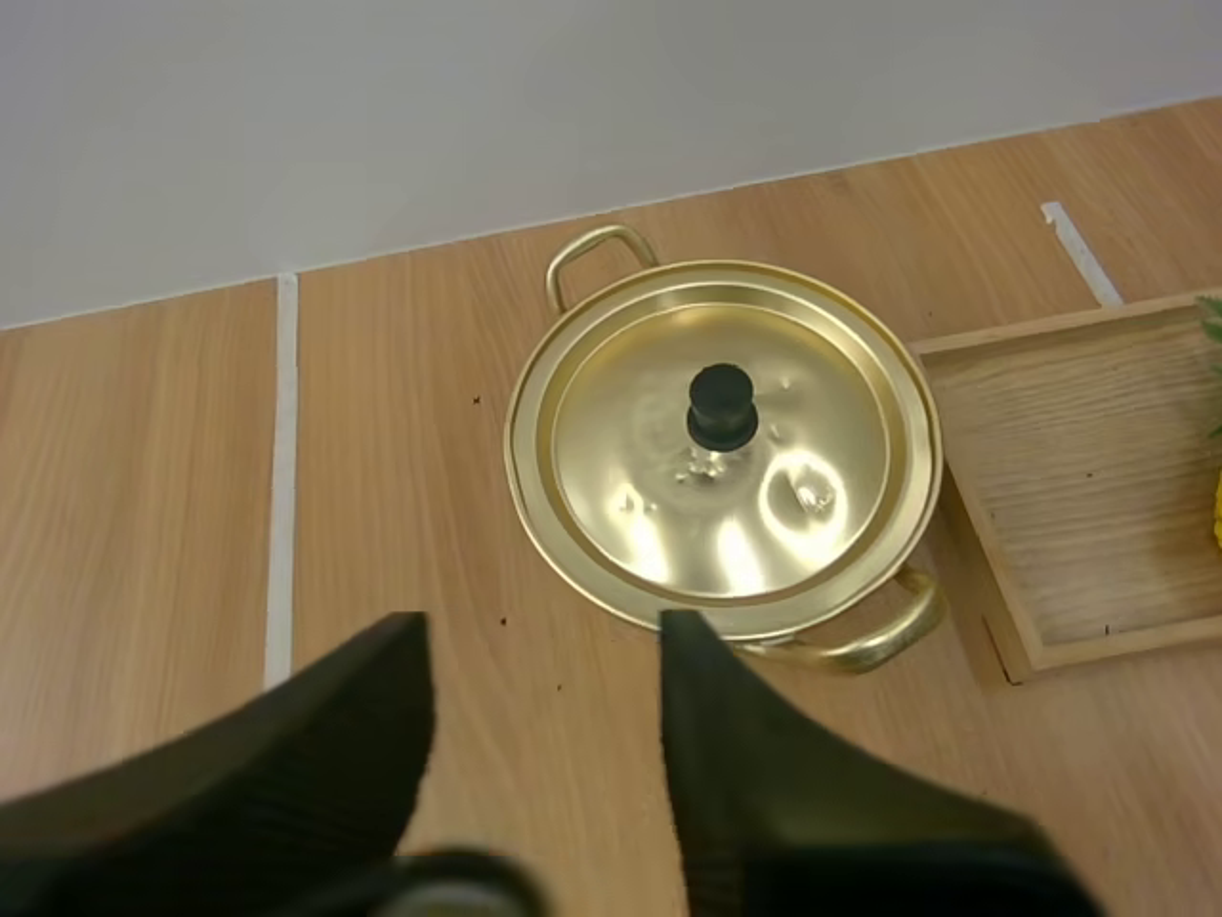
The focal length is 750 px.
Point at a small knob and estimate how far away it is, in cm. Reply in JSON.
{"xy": [720, 405], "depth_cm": 26.7}
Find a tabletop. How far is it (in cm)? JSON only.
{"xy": [155, 480], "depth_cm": 38.7}
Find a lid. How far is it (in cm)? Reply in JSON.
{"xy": [764, 505], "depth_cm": 27.6}
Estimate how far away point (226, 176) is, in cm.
38.0
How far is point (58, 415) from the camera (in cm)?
41.0
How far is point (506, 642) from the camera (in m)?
0.335
